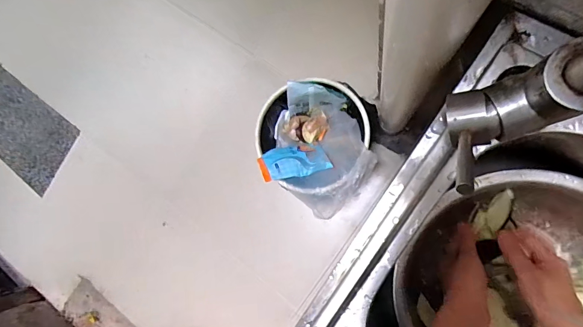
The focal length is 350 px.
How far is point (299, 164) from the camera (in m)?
0.793
